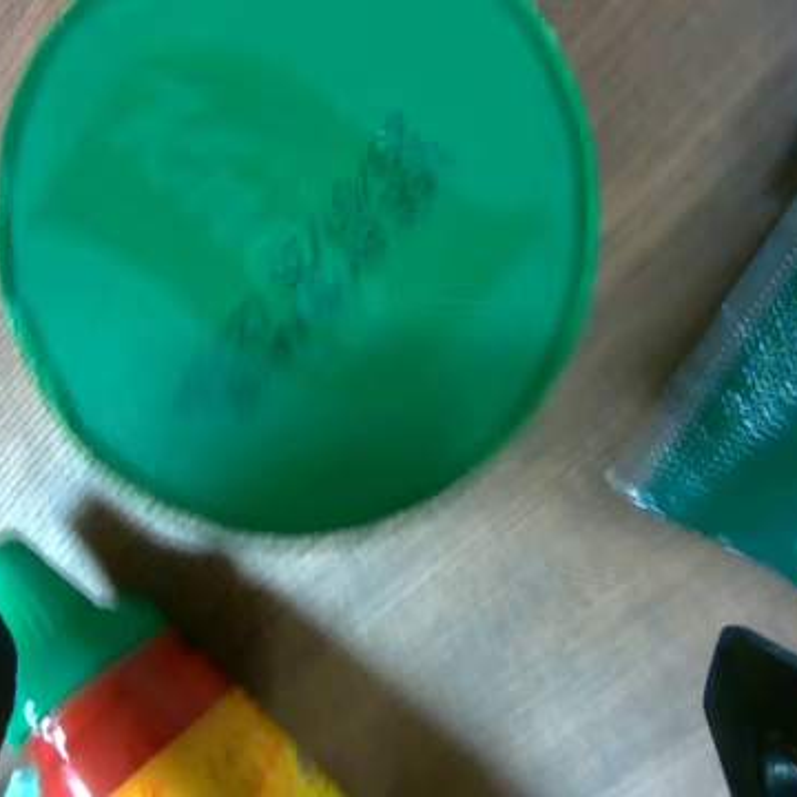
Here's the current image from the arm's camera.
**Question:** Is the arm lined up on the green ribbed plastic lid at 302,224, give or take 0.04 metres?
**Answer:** Nope.

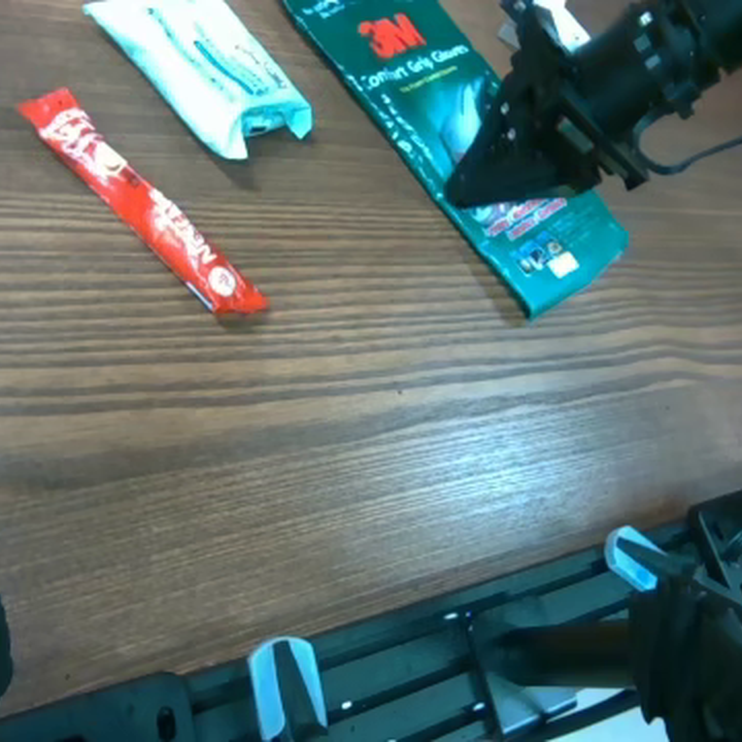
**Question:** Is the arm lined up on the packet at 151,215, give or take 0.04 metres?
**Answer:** Nope.

